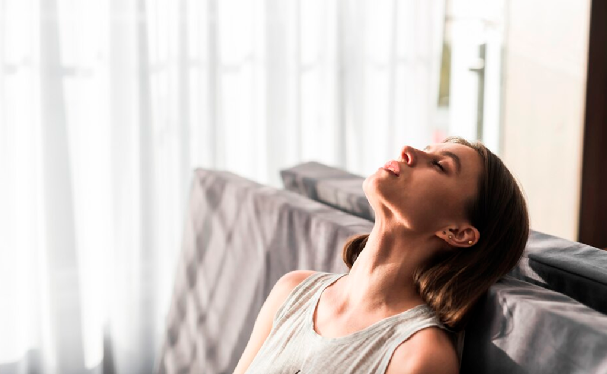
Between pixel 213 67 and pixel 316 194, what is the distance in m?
1.10

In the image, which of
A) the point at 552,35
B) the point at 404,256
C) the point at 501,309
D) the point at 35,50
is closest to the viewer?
the point at 501,309

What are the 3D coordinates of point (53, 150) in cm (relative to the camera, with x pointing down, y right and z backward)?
(-13, -87, -263)

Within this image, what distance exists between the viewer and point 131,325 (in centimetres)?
283

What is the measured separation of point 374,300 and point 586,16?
2379 millimetres

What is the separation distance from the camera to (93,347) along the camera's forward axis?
2.78m

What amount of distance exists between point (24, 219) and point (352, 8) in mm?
1482

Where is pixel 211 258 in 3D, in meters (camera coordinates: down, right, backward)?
(0.19, -0.24, -2.01)

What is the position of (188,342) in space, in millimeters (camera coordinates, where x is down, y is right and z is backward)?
(414, -306, -2027)

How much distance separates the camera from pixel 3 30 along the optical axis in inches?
98.4

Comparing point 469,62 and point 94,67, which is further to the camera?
point 469,62

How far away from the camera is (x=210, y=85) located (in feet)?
9.27

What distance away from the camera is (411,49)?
317 cm

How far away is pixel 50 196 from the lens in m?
2.65

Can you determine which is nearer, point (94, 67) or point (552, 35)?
point (94, 67)

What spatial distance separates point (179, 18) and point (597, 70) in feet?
5.87

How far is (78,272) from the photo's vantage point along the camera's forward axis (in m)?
2.71

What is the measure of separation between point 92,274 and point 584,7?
2.26 meters

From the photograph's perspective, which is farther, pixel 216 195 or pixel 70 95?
pixel 70 95

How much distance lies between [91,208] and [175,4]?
79 cm

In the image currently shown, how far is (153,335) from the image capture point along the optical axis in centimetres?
287

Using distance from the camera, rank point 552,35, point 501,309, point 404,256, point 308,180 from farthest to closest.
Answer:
point 552,35 → point 308,180 → point 404,256 → point 501,309

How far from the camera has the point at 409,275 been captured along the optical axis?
4.11 ft
